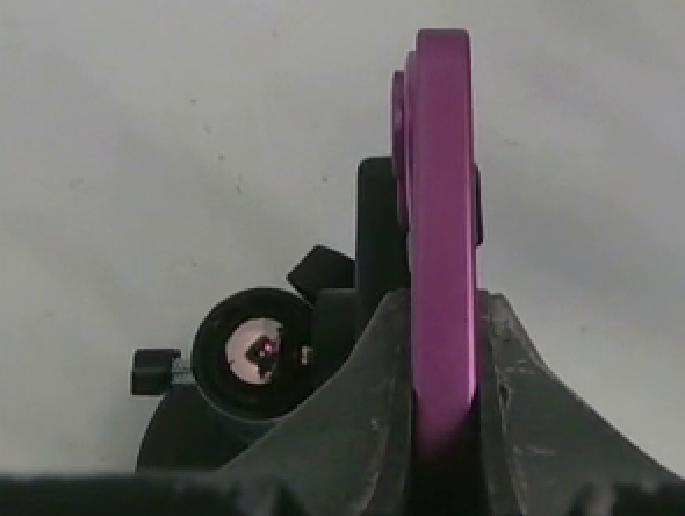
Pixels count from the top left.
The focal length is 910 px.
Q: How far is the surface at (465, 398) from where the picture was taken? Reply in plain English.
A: Maybe 10.2 cm.
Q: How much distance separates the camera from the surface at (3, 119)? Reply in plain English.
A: The surface at (3, 119) sits about 39.7 cm away.
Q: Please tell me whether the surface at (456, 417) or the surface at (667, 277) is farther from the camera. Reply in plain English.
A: The surface at (667, 277) is more distant.
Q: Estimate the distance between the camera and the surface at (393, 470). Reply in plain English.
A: The surface at (393, 470) sits about 8.0 cm away.
